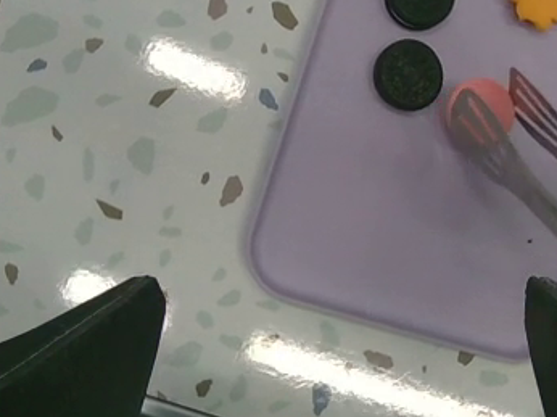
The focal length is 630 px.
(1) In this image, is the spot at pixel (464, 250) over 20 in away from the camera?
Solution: No.
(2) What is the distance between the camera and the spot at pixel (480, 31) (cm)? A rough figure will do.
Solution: Depth: 41 cm.
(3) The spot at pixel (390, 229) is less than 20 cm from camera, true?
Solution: No.
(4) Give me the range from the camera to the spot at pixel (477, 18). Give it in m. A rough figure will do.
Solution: It's roughly 0.41 m from the lens.
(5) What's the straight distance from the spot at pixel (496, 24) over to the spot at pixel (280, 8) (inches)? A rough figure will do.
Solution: Somewhere around 6 in.
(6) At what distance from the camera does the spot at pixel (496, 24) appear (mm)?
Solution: The camera is 408 mm from the spot at pixel (496, 24).
